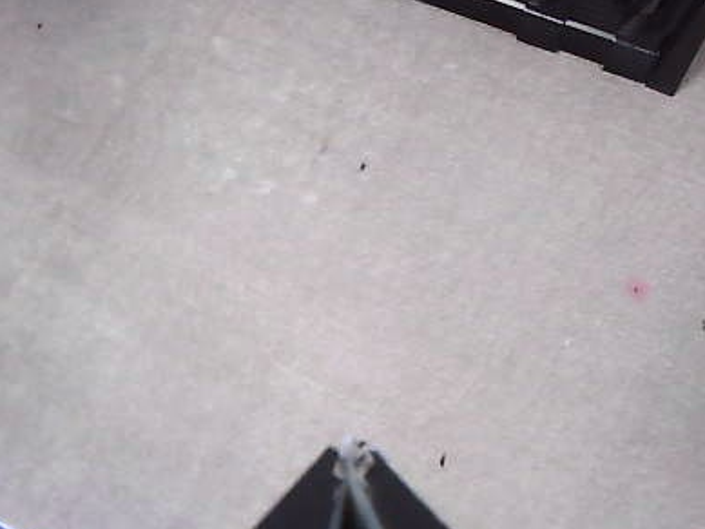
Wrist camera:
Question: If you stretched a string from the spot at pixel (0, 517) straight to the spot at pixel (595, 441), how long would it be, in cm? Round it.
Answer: 30

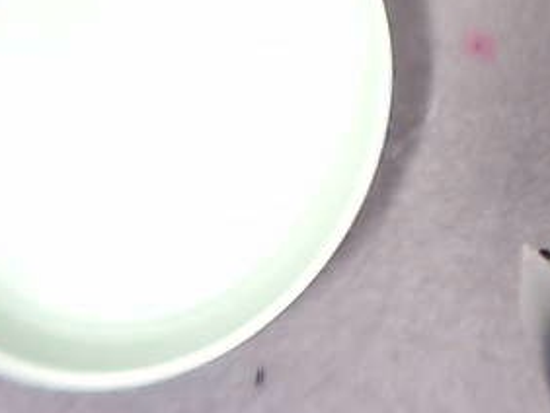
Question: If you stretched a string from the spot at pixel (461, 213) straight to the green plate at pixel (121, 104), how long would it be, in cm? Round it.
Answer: 13

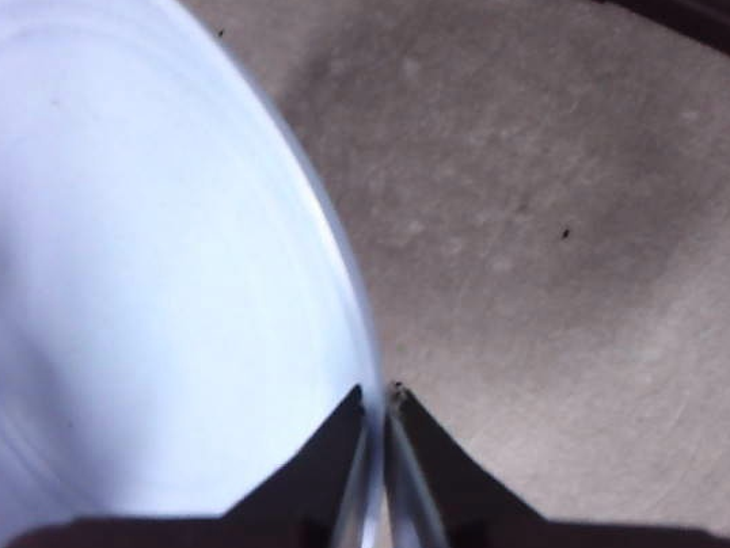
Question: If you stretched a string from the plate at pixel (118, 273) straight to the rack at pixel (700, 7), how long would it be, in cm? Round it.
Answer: 26

